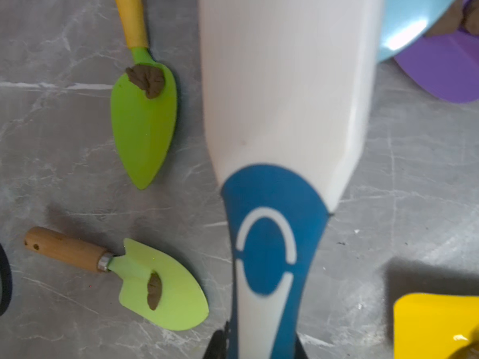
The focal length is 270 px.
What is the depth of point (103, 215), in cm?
27.2
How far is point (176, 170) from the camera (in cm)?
23.9
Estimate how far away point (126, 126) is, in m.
0.243
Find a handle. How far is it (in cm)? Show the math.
Position in the image: (47, 242)
Edges: (25, 235), (107, 263)
Apparent span = √((107 - 25)² + (263 - 235)²) = 87 px
Real span ≈ 8.4 cm
Depth = focal length · real span / apparent span = 270 · 8.4 / 87 = 26.1 cm
